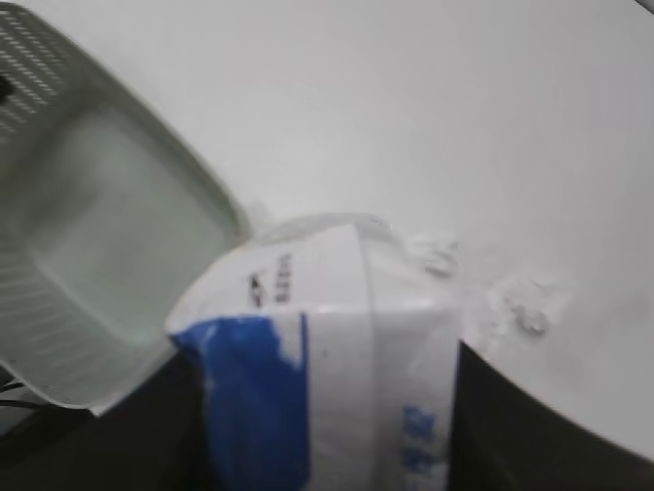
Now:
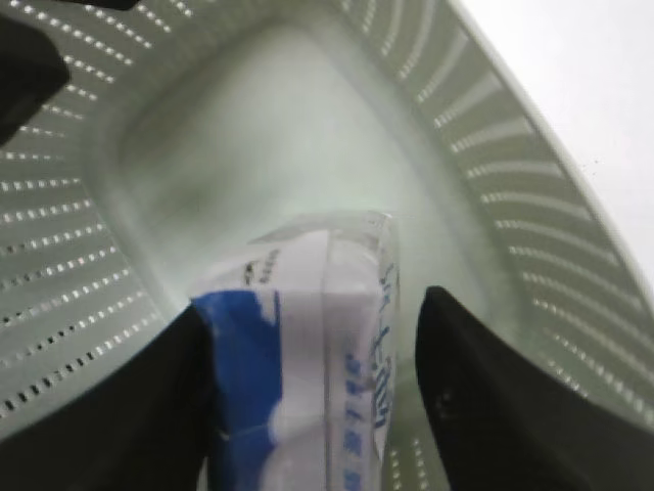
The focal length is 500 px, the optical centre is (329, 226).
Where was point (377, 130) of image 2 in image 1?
[154, 160]
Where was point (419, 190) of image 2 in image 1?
[184, 186]
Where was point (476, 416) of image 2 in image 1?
on the gripper
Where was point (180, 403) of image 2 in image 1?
on the gripper
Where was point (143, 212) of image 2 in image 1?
[23, 233]
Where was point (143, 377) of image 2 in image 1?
on the gripper
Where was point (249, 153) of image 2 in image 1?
[83, 187]
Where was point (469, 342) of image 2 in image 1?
on the gripper
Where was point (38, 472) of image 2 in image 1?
on the gripper
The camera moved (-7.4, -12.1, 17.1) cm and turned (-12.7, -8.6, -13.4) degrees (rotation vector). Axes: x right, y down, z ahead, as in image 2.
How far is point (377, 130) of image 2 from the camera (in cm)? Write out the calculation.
In image 1: (154, 160)
Lens distortion: small
Without the rotation = (154, 160) rotated by (12.7, 8.6, 13.4) degrees = (259, 16)
Parallax in x = 259 - 377 = -118 px
Pixels from centre = 259 - 329 = -70 px
Depth = (focal length × move right - pixels from centre × move ahead) / parallax = (500 × (-7.4) - (-70) × 17.1) / (-118) = (-3700 - (-1197)) / (-118) = -2503 / (-118) = 21.2 cm
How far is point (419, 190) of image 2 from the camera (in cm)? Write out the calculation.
In image 1: (184, 186)
Lens distortion: small
Without the rotation = (184, 186) rotated by (12.7, 8.6, 13.4) degrees = (283, 49)
Parallax in y = 49 - 190 = -141 px
Pixels from centre = 49 - 226 = -177 px
Depth = (focal length × move down - pixels from centre × move ahead) / parallax = (500 × (-12.1) - (-177) × 17.1) / (-141) = (-6050 - (-3026.7)) / (-141) = -3023.3 / (-141) = 21.4 cm
